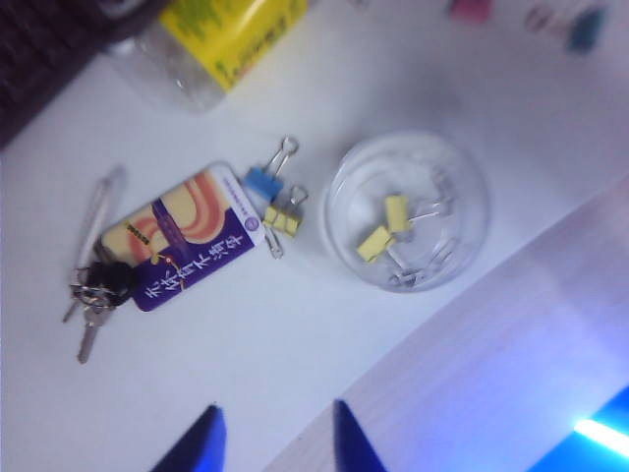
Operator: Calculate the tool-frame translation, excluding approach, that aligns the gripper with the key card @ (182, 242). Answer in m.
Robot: It's 0.098 m left and 0.085 m down in the gripper's frame.
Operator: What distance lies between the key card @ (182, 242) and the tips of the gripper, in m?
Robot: That's about 0.258 m.
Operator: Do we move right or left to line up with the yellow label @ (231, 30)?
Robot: That's left.
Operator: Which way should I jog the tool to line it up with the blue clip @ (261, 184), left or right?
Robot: Left, no doubt.
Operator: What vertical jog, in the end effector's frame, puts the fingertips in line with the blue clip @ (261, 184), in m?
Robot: Go 0.046 m down.
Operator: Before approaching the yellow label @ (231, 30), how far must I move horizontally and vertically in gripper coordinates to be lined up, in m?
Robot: You'd move 0.052 m left and 0.056 m up.
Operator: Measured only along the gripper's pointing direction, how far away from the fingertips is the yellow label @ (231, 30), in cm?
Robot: I'd say 25.0 cm.
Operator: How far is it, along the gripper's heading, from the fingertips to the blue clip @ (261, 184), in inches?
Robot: The blue clip @ (261, 184): 9.5 in.
